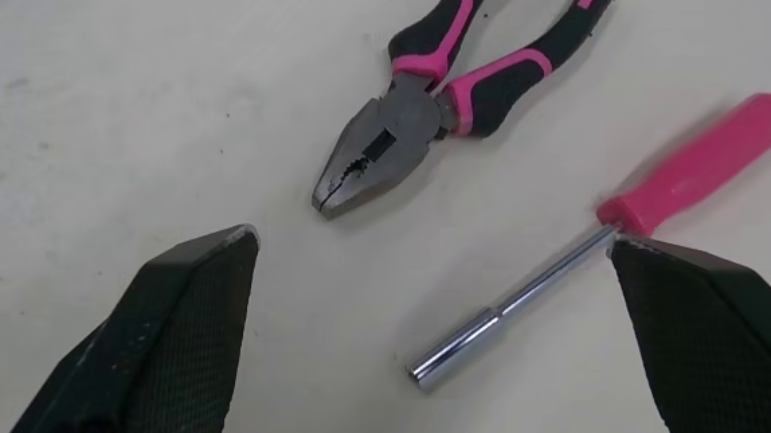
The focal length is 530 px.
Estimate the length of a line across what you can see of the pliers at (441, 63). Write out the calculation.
Real size ≈ 4.7 cm
Opposite edges: (406, 28), (500, 124)
Size in the image = sqrt((500 - 406)^2 + (124 - 28)^2) = 134 px
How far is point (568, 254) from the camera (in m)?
0.18
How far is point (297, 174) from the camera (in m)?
0.17
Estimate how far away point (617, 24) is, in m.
0.21
